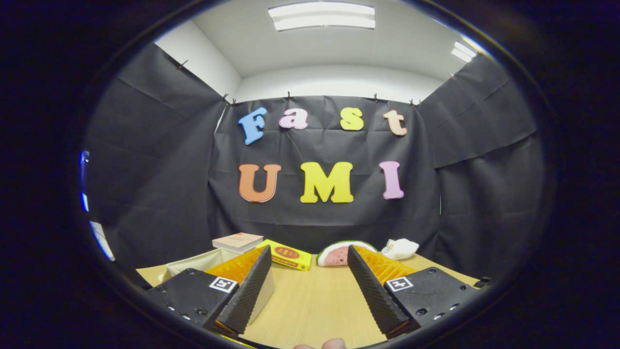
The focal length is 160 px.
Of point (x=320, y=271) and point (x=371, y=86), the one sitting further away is point (x=371, y=86).
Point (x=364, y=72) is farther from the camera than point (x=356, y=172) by 35.6 cm.
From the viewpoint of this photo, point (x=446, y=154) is 88.4 cm away.
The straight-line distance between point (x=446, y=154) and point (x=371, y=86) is 111.9 cm.
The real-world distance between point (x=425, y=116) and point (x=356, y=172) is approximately 98.2 cm.
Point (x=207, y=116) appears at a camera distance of 102.6 cm.
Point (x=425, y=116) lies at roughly 108.8 cm from the camera.
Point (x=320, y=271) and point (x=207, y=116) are 153.6 cm apart.
